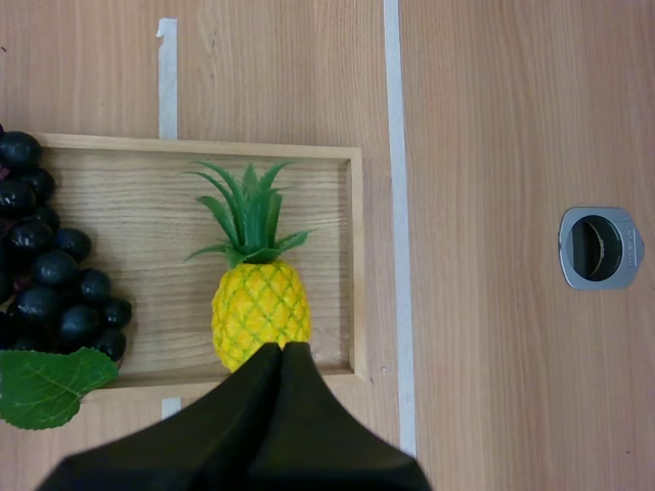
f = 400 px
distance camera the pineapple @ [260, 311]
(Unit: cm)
~21.4cm

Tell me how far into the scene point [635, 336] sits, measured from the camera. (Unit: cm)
~33.2cm

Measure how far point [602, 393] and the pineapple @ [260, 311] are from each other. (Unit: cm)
~29.7cm

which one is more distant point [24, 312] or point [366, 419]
Point [366, 419]

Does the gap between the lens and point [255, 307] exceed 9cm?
Yes

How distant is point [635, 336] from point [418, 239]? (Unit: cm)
~21.0cm

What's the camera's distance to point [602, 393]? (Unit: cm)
~32.4cm

